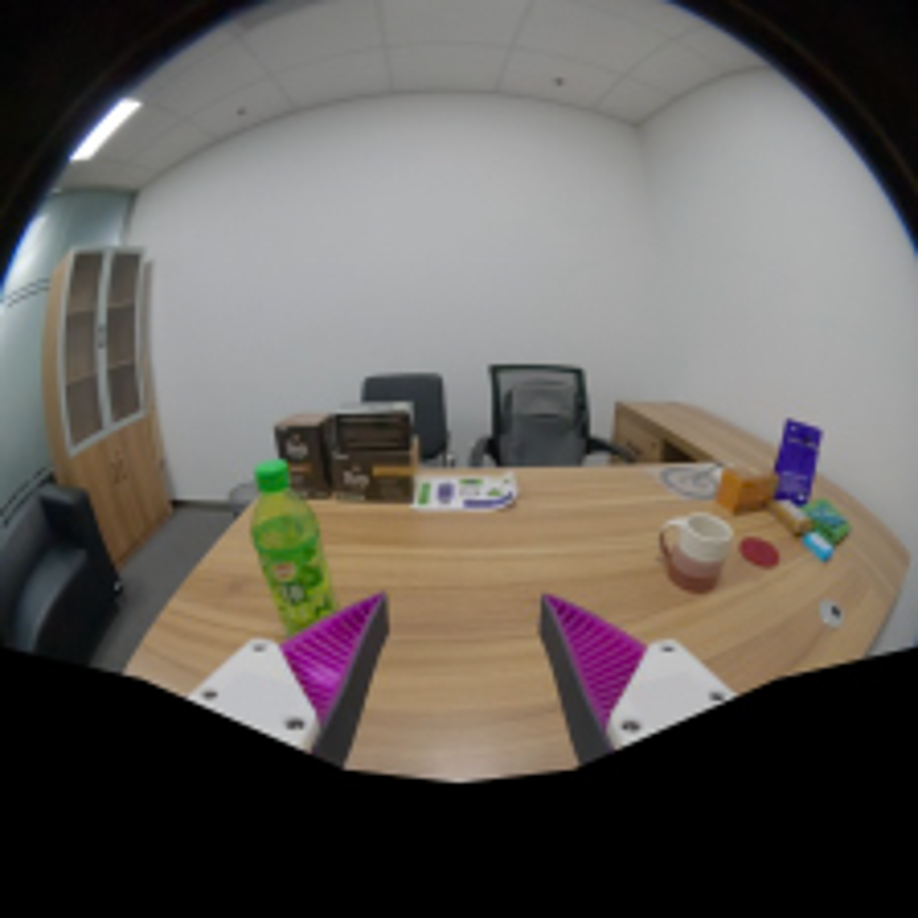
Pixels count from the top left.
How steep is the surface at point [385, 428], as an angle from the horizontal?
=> 85°
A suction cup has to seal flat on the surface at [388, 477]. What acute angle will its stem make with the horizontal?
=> 2°
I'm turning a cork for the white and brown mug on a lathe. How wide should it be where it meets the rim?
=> 64mm
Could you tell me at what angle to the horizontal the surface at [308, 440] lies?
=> 87°
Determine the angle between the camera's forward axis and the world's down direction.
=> 69°
